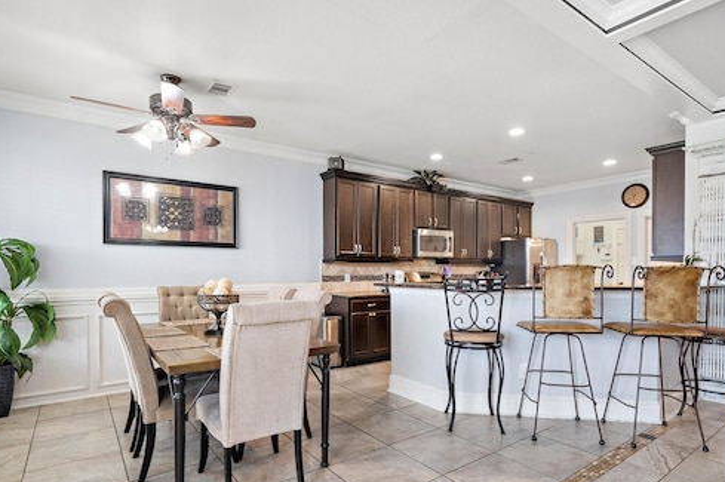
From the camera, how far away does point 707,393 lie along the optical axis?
12.4 ft

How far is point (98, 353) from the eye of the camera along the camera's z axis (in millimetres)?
3916

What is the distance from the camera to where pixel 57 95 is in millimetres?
3670

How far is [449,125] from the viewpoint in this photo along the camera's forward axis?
14.5ft

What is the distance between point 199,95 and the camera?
144 inches

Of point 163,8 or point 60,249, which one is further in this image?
point 60,249

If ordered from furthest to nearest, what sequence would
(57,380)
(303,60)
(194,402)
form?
(57,380) > (303,60) > (194,402)

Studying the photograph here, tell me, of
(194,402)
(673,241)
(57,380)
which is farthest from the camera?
(673,241)

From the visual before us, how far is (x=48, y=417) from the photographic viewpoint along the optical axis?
11.0 ft

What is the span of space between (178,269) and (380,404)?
2469 mm

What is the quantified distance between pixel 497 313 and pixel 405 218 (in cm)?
288

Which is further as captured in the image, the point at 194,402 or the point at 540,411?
the point at 540,411

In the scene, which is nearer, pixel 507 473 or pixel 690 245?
pixel 507 473

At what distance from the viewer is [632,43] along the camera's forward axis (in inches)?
109

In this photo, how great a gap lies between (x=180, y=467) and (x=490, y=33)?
294 cm

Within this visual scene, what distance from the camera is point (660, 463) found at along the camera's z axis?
2.47m

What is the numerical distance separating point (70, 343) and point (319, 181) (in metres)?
3.17

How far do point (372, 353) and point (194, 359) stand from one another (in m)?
3.40

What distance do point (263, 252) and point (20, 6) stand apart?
3.07m

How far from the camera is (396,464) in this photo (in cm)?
248

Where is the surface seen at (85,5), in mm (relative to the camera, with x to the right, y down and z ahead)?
(-1521, -1288, 2402)

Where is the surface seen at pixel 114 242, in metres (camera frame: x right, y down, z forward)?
(-2.35, 0.02, 4.08)

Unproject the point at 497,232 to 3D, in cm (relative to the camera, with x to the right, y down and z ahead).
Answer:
(228, -14, 729)
